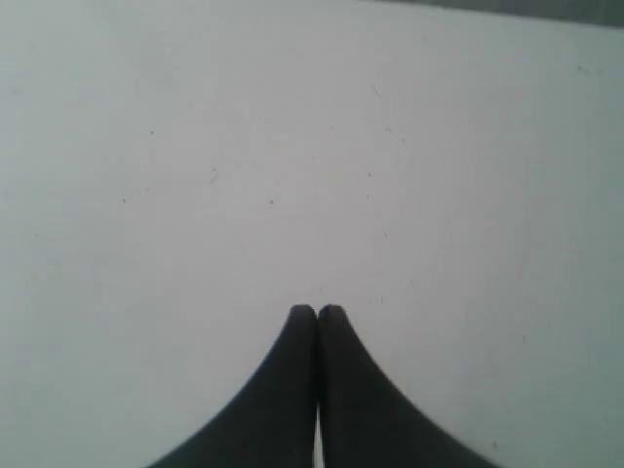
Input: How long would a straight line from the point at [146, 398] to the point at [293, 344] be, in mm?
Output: About 224 mm.
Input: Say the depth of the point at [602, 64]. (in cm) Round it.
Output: About 46 cm.
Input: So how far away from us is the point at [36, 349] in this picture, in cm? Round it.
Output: About 30 cm.
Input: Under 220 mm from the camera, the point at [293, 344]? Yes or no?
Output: Yes.
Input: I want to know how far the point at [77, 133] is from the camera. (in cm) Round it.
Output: About 44 cm.
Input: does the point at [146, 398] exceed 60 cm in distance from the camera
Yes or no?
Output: No.
